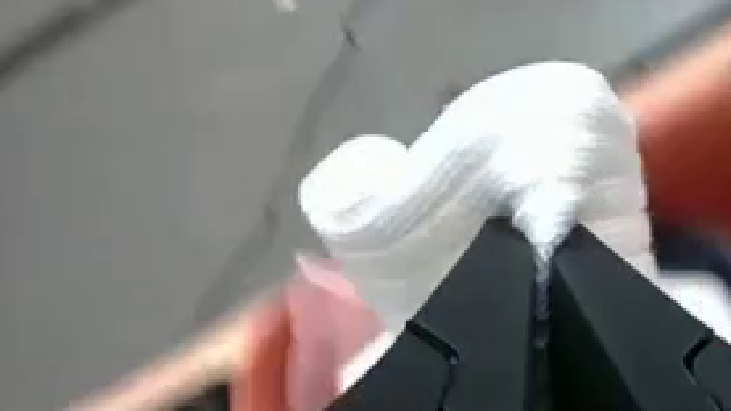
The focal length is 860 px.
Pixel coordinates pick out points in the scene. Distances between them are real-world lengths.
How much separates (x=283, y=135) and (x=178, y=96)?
0.953 ft

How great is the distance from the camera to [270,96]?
5.318ft

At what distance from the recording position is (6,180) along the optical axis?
6.197 feet

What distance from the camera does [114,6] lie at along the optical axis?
1930 mm

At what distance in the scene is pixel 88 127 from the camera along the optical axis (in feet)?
5.985

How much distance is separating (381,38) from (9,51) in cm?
98.8

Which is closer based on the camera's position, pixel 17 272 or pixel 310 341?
pixel 310 341

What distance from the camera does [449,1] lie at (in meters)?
1.499

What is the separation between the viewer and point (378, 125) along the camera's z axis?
4.856 feet

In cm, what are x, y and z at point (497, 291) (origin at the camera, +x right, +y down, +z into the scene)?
(1.3, 0.8, 8.5)

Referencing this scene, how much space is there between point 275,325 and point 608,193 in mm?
209

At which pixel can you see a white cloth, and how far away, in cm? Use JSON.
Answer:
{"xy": [489, 177], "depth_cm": 10.2}

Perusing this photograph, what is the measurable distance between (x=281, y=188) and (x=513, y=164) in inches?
56.68

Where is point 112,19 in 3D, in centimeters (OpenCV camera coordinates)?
(-55.2, -41.3, 191.5)

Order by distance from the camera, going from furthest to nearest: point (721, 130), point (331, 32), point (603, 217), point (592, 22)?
point (331, 32) → point (592, 22) → point (721, 130) → point (603, 217)

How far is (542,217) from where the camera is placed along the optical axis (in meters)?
0.098

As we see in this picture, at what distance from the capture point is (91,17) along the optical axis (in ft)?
6.407

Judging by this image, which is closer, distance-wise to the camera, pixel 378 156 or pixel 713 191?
pixel 378 156
